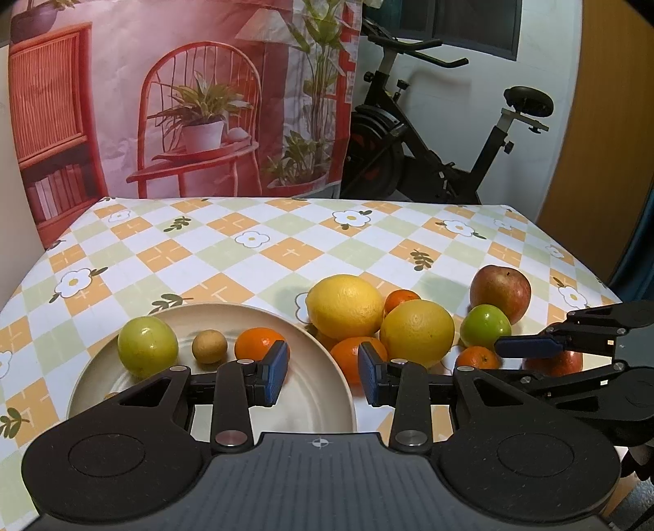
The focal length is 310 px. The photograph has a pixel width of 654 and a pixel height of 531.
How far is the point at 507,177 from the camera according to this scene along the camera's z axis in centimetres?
123.6

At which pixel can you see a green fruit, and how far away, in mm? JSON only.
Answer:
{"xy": [146, 345], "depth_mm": 182}

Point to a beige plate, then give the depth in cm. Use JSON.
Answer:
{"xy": [311, 408], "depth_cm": 20.0}

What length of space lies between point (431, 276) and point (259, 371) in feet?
0.940

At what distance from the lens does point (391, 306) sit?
27.0cm

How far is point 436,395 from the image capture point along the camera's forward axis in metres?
0.097

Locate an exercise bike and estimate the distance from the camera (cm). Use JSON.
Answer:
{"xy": [416, 144], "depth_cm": 121.3}

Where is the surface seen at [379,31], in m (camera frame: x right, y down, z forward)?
(0.271, -1.124, 1.056)

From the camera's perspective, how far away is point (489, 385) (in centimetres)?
8.1

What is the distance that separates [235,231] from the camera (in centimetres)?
39.6

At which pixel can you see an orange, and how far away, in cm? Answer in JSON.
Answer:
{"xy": [255, 342], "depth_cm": 20.4}

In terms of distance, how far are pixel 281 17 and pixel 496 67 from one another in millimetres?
994

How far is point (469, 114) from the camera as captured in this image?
1.201 meters

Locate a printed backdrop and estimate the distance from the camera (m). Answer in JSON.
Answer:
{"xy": [183, 103], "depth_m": 0.678}

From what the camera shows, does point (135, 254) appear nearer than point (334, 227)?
Yes

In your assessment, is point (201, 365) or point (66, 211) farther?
point (66, 211)

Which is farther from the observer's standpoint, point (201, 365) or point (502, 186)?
point (502, 186)

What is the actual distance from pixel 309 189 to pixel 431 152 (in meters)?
0.533

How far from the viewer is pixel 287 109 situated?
3.199 ft

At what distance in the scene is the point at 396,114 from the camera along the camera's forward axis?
1.215 meters

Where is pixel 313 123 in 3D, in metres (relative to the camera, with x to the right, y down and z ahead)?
(-0.028, -0.599, 1.100)

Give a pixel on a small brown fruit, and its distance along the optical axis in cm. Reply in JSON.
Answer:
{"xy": [209, 345], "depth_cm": 21.1}

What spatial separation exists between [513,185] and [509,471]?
1.562 m
